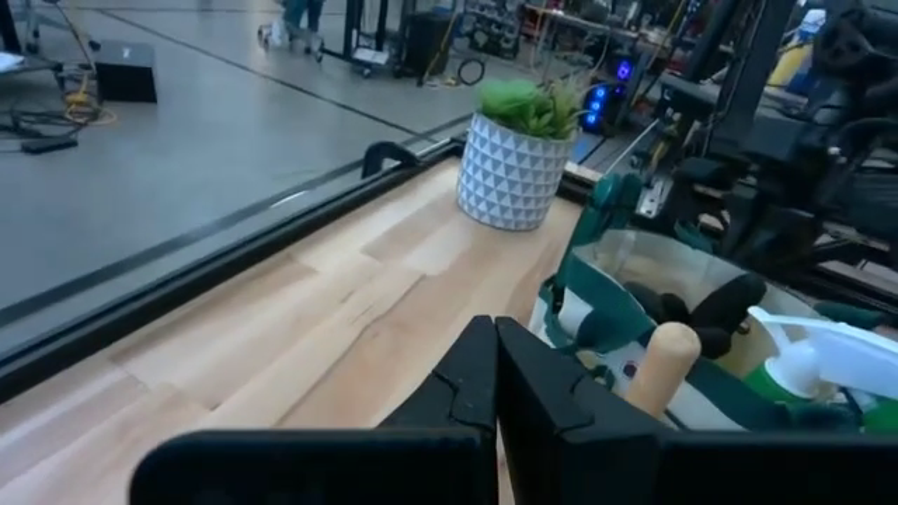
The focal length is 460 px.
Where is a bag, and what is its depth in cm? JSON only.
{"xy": [591, 320], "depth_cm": 24.9}
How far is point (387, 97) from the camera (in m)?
3.69
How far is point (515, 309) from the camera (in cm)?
45.2
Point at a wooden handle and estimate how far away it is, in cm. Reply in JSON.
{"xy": [675, 345], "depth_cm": 17.3}
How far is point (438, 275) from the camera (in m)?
0.47
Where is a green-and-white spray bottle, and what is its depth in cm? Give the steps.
Location: (846, 357)
Edges: (813, 399), (837, 323)
Size in pixels = sqrt((837 - 813)^2 + (399 - 323)^2) = 80 px
True size: about 3.9 cm
Distance from the camera = focal length * true size / size in pixels = 460 * 3.9 / 80 = 22.4 cm
